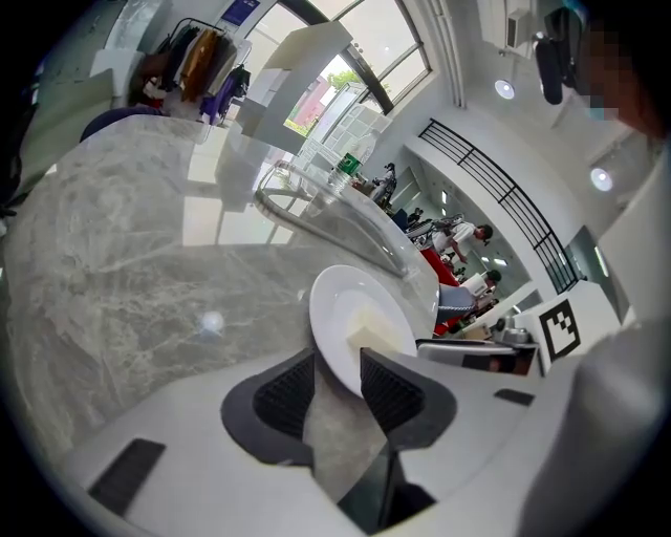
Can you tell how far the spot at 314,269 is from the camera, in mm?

174

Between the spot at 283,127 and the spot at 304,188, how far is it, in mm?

1584

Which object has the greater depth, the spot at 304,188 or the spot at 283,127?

spot at 283,127

